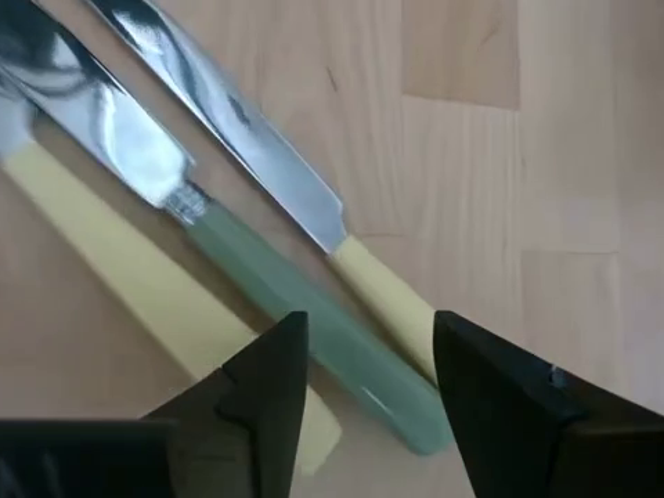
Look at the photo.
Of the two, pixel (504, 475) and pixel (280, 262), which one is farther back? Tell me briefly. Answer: Pixel (280, 262) lies farther out.
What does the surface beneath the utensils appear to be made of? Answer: Light-coloured wood
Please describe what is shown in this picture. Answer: Knives and another utensil with pale yellow and green handles lie diagonally on a wooden surface, with the dark jaws of a gripper in the foreground.
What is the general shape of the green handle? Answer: Long and narrow, with a rounded end
